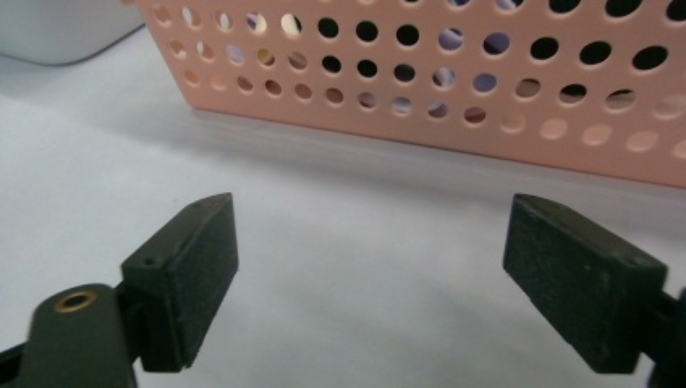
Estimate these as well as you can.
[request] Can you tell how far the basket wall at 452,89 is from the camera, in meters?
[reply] 0.135 meters from the camera.
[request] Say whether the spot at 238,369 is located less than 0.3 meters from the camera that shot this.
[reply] yes
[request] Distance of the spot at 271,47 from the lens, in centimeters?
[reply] Maybe 14.4 centimeters.
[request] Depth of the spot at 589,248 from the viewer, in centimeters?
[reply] It's about 6.7 centimeters away.
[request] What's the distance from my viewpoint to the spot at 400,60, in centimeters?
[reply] It's about 13.1 centimeters away.
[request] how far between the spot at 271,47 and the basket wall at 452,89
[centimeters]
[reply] 7.5 centimeters or so.
